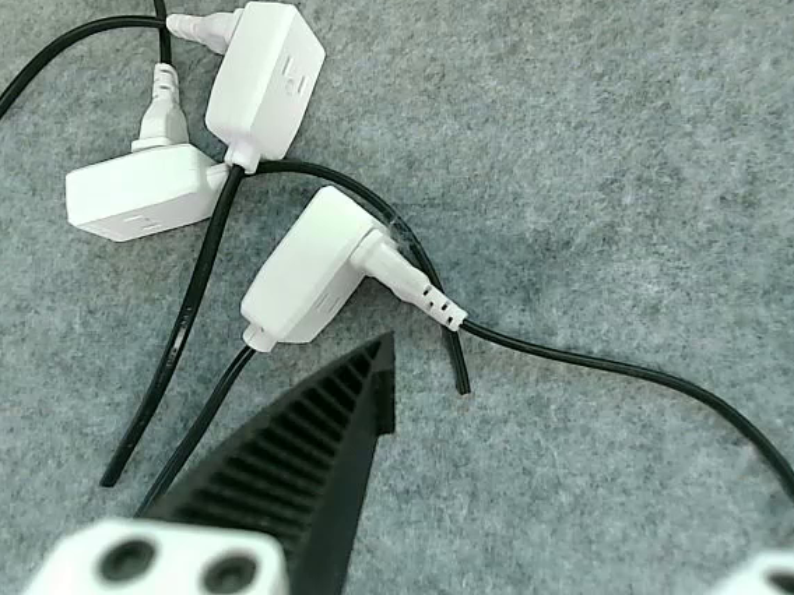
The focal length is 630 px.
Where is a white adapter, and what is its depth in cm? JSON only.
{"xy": [266, 78], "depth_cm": 20.6}
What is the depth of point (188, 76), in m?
0.249
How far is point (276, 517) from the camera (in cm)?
8.4
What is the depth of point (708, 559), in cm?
17.2
